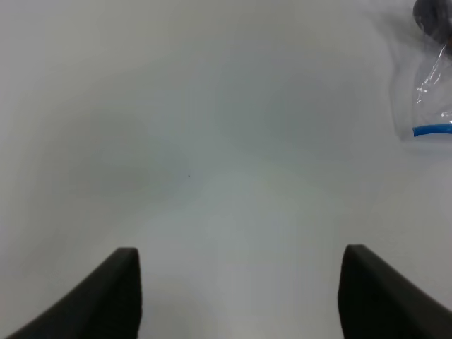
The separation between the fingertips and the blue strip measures 38.5 centimetres.
